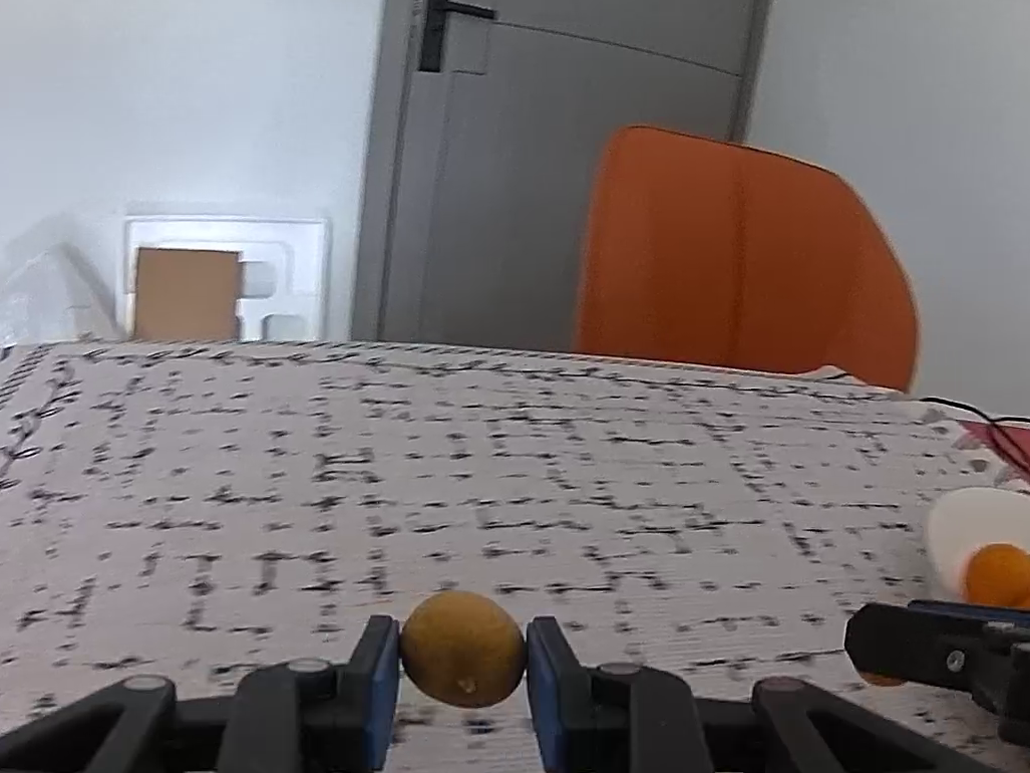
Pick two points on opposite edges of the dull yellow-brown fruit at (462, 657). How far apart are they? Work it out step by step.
Actual size ≈ 2.3 cm
Opposite edges: (462, 591), (462, 708)
Size in pixels = 708 - 591 = 117 px
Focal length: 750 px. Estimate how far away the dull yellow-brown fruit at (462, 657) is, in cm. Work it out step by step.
Distance from the camera = focal length * actual size / size in pixels = 750 * 2.3 / 117 = 14.7 cm
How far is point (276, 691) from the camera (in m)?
0.093
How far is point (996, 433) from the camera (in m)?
0.527
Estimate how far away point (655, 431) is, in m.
0.411
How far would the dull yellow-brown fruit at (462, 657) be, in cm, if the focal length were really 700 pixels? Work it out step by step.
Distance from the camera = focal length * actual size / size in pixels = 700 * 2.3 / 117 = 13.8 cm
